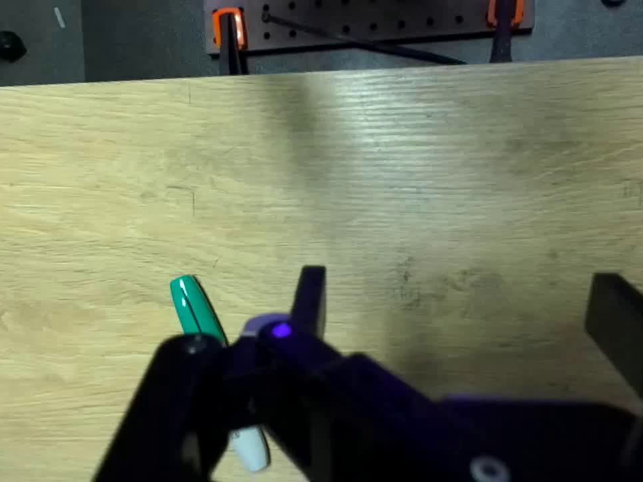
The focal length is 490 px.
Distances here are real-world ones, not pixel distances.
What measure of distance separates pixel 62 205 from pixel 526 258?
0.320 metres

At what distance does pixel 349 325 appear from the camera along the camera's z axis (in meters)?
0.320

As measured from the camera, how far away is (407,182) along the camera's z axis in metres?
0.302

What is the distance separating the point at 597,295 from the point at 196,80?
11.04 inches

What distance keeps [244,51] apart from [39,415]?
93.9cm

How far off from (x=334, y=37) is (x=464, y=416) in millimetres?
1102

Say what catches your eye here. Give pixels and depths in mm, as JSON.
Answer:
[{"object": "marker", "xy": [193, 308], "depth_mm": 331}]

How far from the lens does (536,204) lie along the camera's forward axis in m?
0.285

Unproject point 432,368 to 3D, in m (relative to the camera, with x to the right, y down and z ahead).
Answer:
(0.071, 0.082, 0.310)

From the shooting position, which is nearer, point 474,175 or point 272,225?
point 474,175

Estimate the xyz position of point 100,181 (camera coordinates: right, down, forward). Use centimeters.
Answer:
(-15.4, -4.2, 35.6)

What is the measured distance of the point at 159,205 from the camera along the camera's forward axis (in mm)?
346

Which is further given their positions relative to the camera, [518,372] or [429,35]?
[429,35]

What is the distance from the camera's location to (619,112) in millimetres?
270

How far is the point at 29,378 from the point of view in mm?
390

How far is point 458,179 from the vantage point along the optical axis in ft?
0.966

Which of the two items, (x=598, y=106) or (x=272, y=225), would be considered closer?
(x=598, y=106)

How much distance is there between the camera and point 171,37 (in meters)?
1.270
